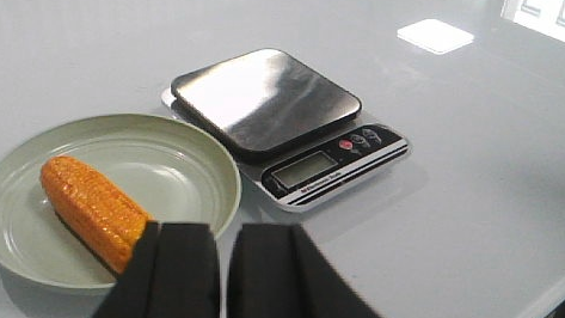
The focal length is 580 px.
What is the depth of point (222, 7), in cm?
79.3
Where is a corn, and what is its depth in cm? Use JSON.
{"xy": [94, 212], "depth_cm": 40.0}
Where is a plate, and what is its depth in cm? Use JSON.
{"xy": [189, 167], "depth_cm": 49.1}
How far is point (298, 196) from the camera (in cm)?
44.5
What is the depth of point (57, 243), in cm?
42.5
